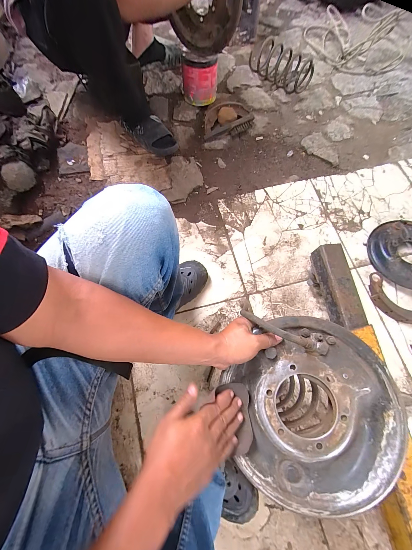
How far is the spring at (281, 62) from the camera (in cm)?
100.9
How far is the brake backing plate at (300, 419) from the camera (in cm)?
33.1
